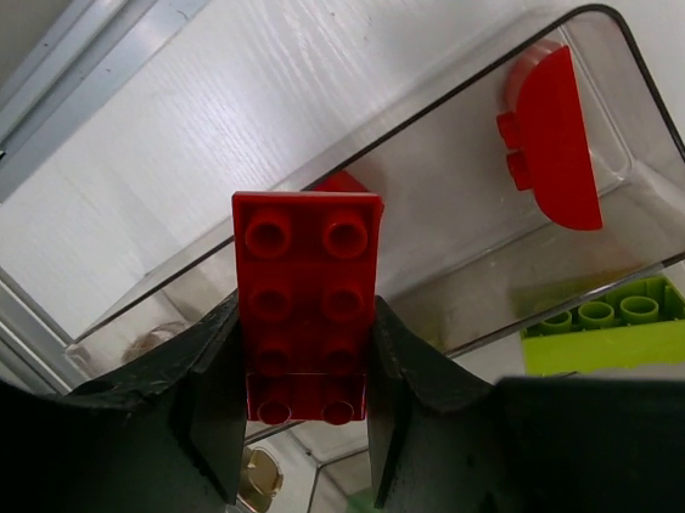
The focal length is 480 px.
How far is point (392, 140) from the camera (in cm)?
19.9
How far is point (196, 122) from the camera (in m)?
0.213
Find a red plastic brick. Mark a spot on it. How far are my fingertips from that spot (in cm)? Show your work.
Where the fingertips would meet: pixel (308, 302), depth ≈ 14.9 cm
Red plastic brick: pixel (543, 128), depth ≈ 15.2 cm
Ahead = object depth − fingertip depth = 15.2 − 14.9 = 0.3 cm
Right of the fingertips ≈ 7.5 cm
Down from the fingertips ≈ -5.5 cm
Total distance = √(ahead² + right² + down²) = √(0.3² + 7.5² + (-5.5)²) = 9.3 cm
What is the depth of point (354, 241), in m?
0.111
